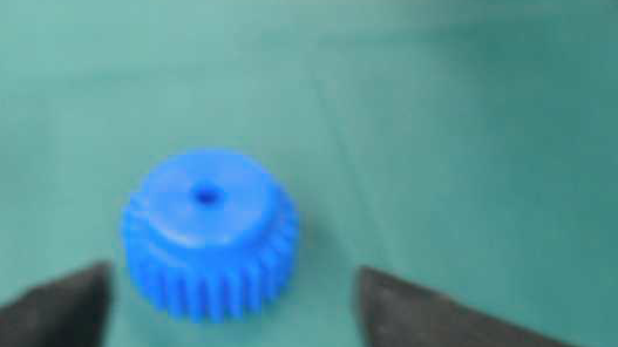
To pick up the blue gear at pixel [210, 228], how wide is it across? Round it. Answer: about 8 centimeters
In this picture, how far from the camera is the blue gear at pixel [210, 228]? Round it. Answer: about 32 centimeters
